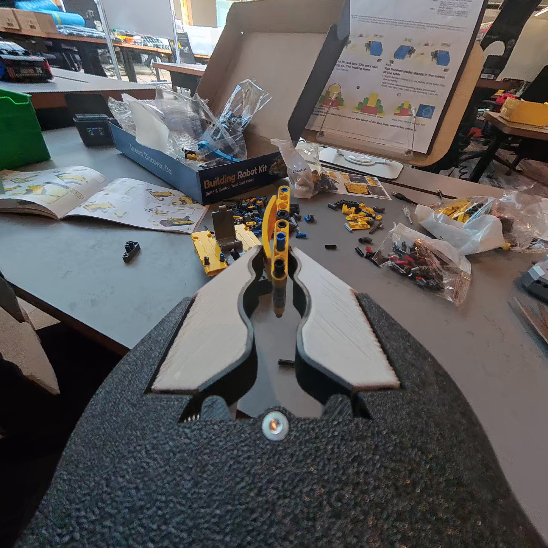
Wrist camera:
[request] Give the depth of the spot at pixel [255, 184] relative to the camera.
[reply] Approximately 45.9 cm
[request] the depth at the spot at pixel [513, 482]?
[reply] Approximately 16.0 cm
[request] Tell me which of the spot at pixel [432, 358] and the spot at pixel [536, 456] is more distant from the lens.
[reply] The spot at pixel [536, 456]
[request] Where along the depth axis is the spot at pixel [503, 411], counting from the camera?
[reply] Approximately 19.4 cm
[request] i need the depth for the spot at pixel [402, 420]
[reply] Approximately 5.6 cm
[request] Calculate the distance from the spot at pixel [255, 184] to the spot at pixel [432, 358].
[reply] Approximately 44.2 cm
